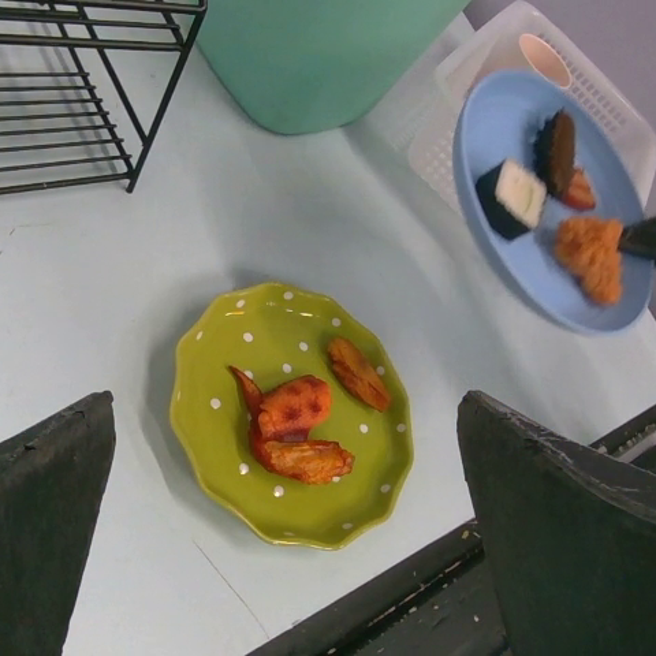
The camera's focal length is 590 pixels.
farther from camera (the white basket at 595,92 vs the blue plate at 514,101) = The white basket
the green plate at 264,328 width estimate = 19.1 cm
